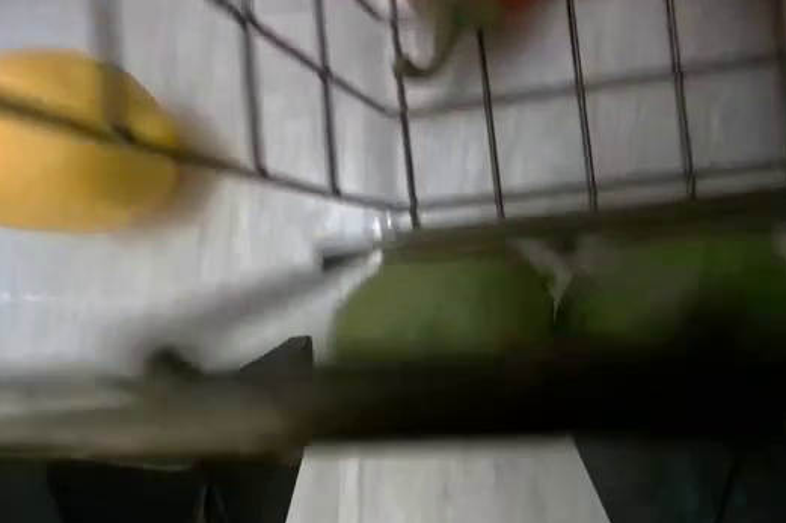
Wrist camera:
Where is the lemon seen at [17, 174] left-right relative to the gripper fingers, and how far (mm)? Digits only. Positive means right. -102
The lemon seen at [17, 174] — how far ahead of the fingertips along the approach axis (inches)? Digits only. 1.0
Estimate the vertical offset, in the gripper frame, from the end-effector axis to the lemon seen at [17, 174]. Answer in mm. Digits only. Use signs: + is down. -38
